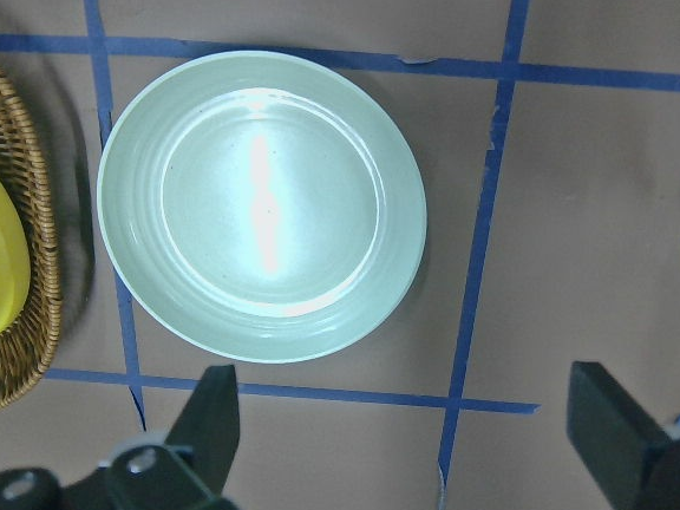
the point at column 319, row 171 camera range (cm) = 33.7
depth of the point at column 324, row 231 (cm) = 35.3
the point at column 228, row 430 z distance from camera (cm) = 13.6
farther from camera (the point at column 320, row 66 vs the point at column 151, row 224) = point at column 151, row 224
